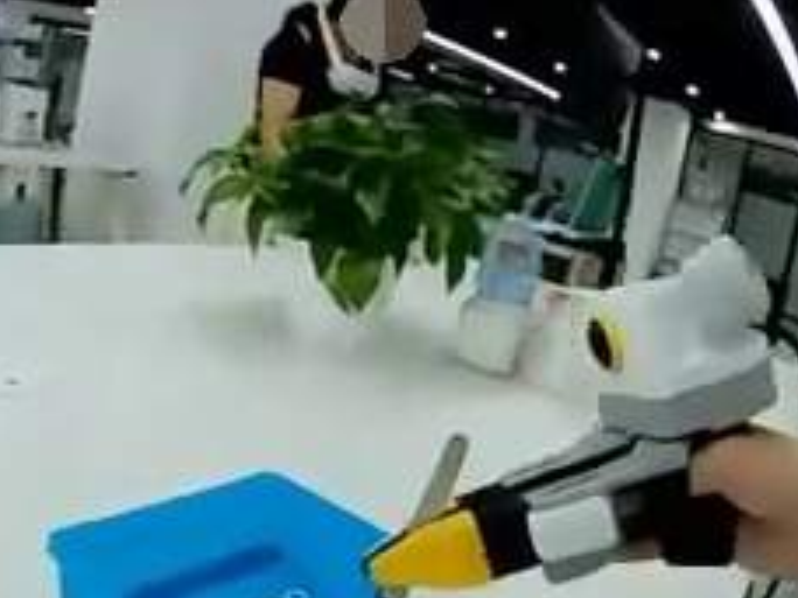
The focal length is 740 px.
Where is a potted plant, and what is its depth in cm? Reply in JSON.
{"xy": [390, 183], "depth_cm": 83.1}
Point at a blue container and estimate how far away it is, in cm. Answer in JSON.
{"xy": [218, 596], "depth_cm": 40.2}
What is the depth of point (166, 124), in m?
3.24
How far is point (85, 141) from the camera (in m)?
3.77
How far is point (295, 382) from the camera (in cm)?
79.6
